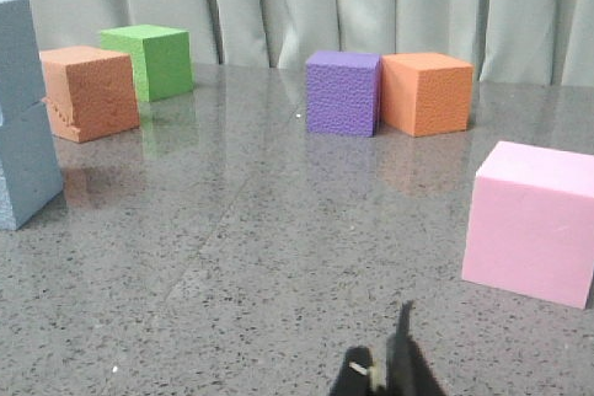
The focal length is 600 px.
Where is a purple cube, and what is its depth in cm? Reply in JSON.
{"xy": [342, 79], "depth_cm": 51.1}
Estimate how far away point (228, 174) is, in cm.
43.7
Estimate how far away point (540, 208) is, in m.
0.286
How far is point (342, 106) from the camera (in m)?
0.521
